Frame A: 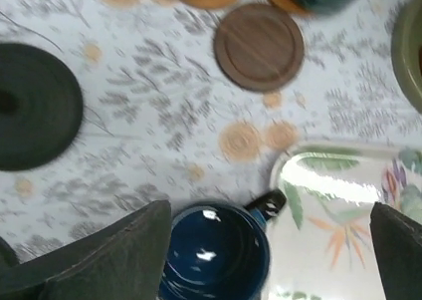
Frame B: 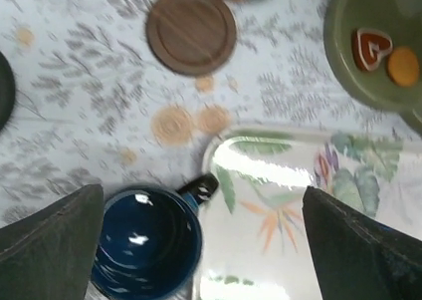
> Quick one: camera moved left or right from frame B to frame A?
left
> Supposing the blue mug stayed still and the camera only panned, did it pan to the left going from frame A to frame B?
no
